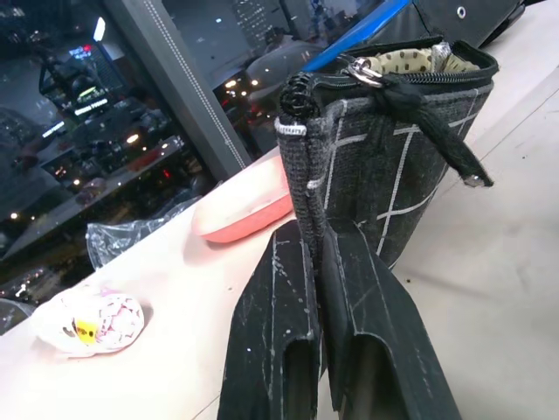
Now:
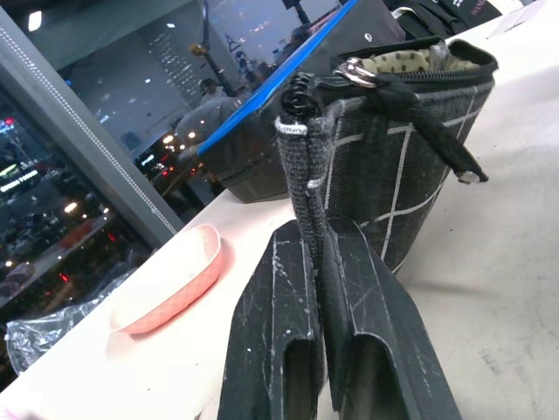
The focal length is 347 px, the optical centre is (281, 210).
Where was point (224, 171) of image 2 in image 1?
hidden
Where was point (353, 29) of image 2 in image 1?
out of view
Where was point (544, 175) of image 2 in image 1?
out of view
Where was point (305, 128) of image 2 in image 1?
moved
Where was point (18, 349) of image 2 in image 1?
[95, 248]
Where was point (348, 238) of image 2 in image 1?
on the gripper
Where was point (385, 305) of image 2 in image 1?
on the gripper
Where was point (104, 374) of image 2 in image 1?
[187, 270]
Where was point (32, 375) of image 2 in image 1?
[116, 267]
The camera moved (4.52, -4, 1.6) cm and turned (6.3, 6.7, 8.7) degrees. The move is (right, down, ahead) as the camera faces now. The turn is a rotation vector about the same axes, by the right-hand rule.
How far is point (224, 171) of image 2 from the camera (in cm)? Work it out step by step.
Match in image 1: hidden, so can't triangulate
Estimated depth ≈ 51.1 cm
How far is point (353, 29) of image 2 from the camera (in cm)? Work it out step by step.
Match in image 1: out of view, so can't triangulate
Estimated depth ≈ 48.1 cm
